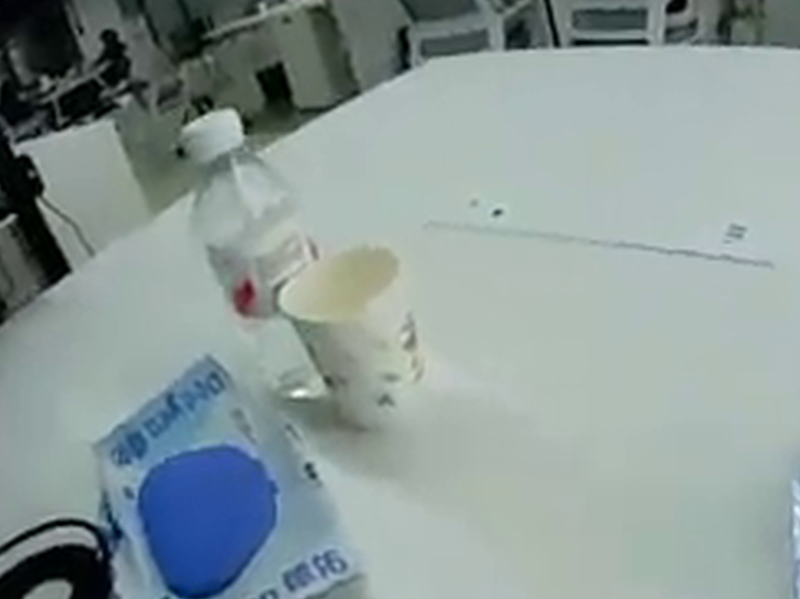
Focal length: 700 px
Before I do anything, I need to know how wide the paper cup is. Give it in centimeters.
Approximately 5.3 cm
What length does the paper cup have (centimeters)?
Approximately 9.1 cm
Compute the depth of the paper cup in camera coordinates. Give it in centimeters.
Approximately 36.3 cm
How distant is the paper cup at (344, 301) from the light-blue pouch at (304, 561) (centimeters)?
Approximately 13.9 cm
